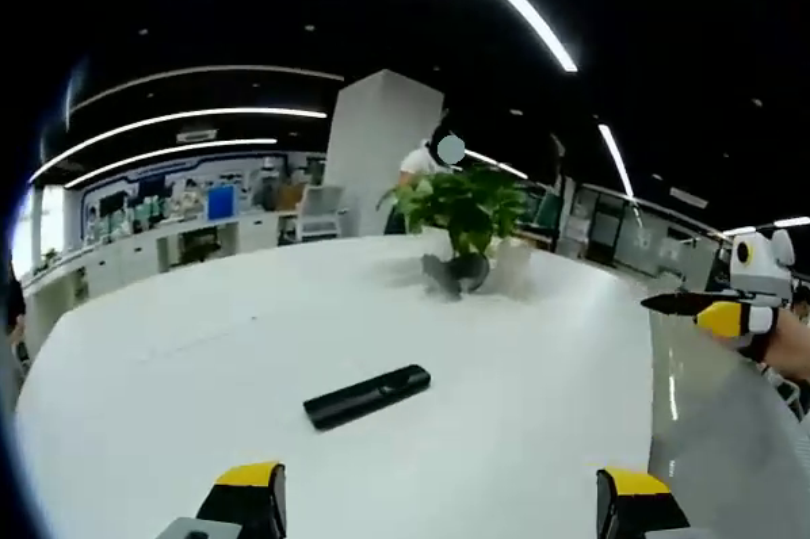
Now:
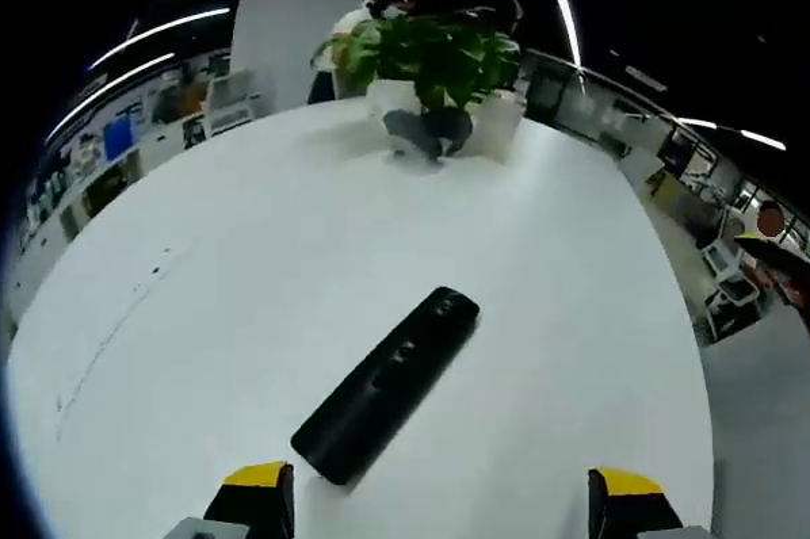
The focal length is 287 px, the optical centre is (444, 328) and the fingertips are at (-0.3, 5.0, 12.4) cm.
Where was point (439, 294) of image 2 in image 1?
[413, 367]
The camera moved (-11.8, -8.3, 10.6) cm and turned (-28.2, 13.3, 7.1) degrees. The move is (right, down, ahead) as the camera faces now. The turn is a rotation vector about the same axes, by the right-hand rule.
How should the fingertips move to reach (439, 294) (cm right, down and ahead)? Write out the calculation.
Match in image 1: (413, 367)
Lens distortion: small
Without the rotation = (413, 367) rotated by (28.2, -13.3, -7.1) degrees = (334, 227)
Disparity in x = 334 − 439 = -105 px
Pixels from centre = 334 − 444 = -110 px
Depth = (focal length × move right − pixels from centre × move ahead) / disparity = (287 × (-11.8) − (-110) × 10.6) / (-105) = (-3386.6 − (-1166)) / (-105) = -2220.6 / (-105) = 21.1 cm
Right of the camera = (x − centre x) × depth / focal length = (439 − 444) × 21.1 / 287 = -0.4 cm
Down from the camera = (y − centre y) × depth / focal length = (294 − 328) × 21.1 / 287 = -2.5 cm
Offset = (right, down, depth) − fingertips = (-0.4, -2.5, 21.1) − (-0.3, 5.0, 12.4) = (-0.1, -7.5, 8.7) cm
If I closed now, would that point be between the fingertips? no
